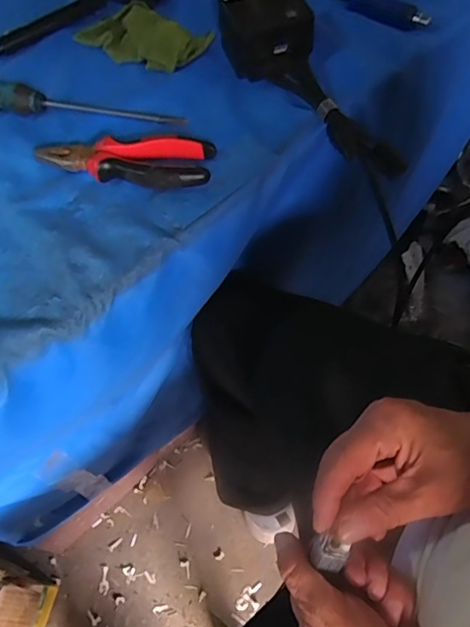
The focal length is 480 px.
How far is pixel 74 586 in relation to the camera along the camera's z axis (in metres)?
0.82

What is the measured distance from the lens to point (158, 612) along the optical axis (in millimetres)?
795

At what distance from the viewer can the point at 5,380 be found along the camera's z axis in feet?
1.12

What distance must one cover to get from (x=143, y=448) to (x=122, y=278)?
433 millimetres

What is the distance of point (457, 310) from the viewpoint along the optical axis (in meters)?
0.94

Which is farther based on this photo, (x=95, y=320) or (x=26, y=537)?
(x=26, y=537)

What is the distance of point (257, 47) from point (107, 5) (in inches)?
8.80

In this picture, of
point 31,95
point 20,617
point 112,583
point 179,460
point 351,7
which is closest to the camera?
point 31,95

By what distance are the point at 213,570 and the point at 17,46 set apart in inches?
32.54

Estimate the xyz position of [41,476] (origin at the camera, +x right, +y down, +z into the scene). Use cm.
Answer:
(-24.1, 20.3, 57.6)

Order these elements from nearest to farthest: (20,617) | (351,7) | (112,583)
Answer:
(351,7), (20,617), (112,583)

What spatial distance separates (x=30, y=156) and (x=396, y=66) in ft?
1.17

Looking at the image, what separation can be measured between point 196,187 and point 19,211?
0.15m

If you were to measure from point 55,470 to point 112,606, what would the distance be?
0.38 meters

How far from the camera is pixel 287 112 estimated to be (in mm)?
458

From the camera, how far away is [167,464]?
92.1 cm

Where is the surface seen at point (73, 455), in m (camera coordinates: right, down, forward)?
(-0.207, 0.182, 0.599)

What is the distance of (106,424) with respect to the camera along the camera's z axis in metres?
0.61

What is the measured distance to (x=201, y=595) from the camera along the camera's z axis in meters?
0.81

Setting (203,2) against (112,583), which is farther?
(112,583)

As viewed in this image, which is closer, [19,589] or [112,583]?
[19,589]

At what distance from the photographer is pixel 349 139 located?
1.455 ft

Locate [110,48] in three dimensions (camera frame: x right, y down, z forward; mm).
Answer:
(-133, -280, 527)
